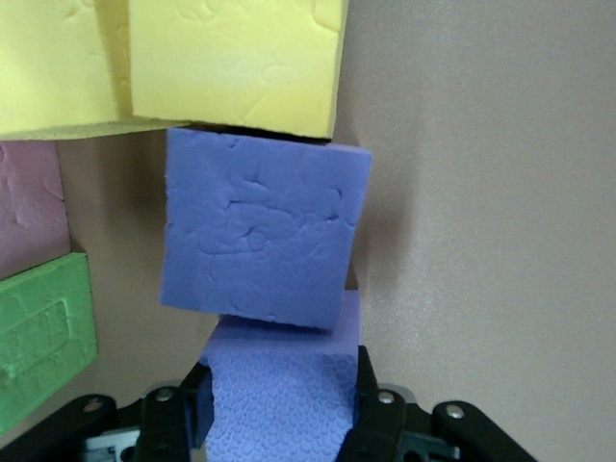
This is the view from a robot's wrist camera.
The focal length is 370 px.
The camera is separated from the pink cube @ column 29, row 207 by 16 cm.
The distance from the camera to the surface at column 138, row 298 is 19 cm.
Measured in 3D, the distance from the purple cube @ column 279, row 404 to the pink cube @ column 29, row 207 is 14 cm.
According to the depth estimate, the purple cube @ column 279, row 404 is 13 cm from the camera.
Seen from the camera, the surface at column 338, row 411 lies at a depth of 13 cm.
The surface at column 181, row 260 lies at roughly 12 cm from the camera.
